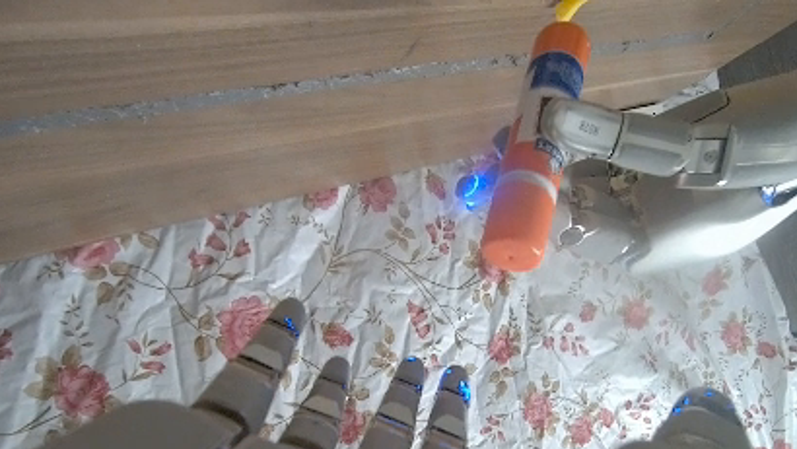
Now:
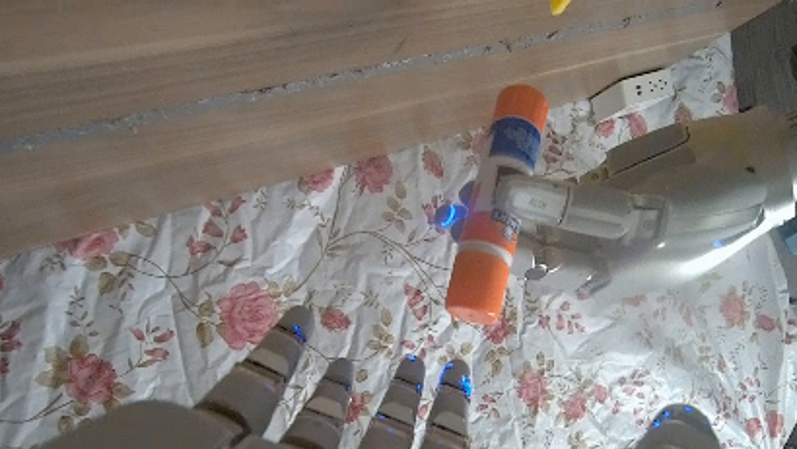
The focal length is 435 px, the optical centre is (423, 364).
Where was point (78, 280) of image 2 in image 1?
[76, 289]
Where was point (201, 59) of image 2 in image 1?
[215, 42]
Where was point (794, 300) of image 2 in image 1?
[791, 331]
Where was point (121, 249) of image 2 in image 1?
[122, 260]
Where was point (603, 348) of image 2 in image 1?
[608, 371]
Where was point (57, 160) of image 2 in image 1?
[63, 149]
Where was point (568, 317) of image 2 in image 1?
[572, 339]
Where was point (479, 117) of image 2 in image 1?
[480, 142]
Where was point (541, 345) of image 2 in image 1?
[546, 366]
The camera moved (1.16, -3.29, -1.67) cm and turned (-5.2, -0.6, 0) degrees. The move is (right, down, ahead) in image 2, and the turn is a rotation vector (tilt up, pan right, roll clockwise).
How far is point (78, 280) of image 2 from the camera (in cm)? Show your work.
In image 1: (76, 289)
Lens distortion: small
Without the rotation = (76, 289) rotated by (5.2, 0.6, 0) degrees = (77, 248)
Shift in y = 248 - 280 = -32 px
Pixels from centre = 248 - 364 = -116 px
Depth = (focal length * move down - pixels from centre * move ahead) / shift = (435 * (-3.29) - (-116) * (-1.67)) / (-32) = (-1431.15 - 193.72) / (-32) = -1624.87 / (-32) = 50.8 cm
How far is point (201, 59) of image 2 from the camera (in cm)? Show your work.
In image 1: (215, 42)
Lens distortion: small, but non-square pixels can throw off triangulation
Depth by eye ≈ 26.8 cm
